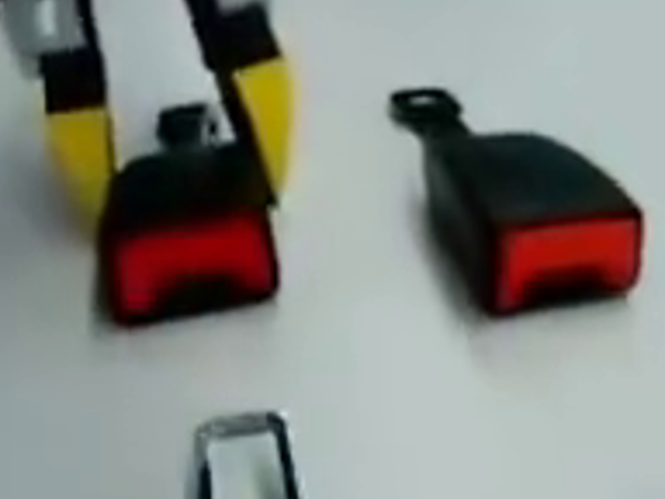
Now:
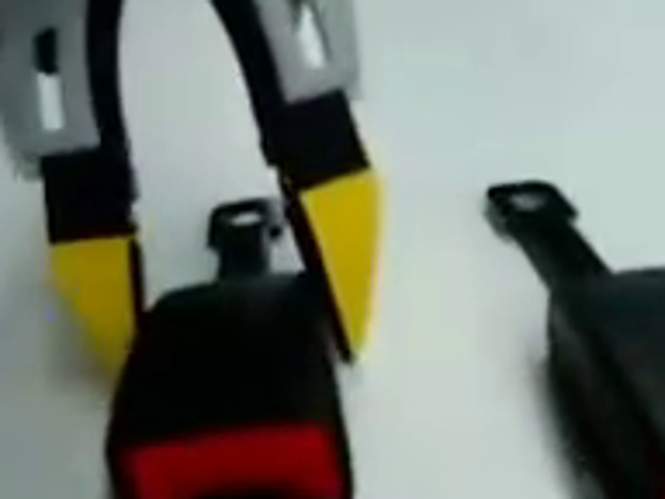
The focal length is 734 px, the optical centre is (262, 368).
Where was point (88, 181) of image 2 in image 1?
[77, 69]
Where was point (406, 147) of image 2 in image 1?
[329, 68]
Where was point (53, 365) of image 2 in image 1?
[44, 219]
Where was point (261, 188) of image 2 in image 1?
[200, 93]
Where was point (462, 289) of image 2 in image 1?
[368, 166]
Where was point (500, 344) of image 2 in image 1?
[391, 196]
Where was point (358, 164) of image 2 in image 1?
[274, 55]
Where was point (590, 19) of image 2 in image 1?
out of view
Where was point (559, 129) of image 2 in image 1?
[460, 54]
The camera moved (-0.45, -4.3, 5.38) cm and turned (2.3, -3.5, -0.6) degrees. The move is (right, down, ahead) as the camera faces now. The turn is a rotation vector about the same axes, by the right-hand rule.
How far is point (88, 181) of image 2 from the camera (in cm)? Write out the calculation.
Same point in image 1: (77, 69)
Lens distortion: too large to triangulate
Depth by eye: about 17.6 cm
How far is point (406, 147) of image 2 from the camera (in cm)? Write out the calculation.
Same point in image 1: (329, 68)
Lens distortion: too large to triangulate
Depth by eye: about 29.3 cm
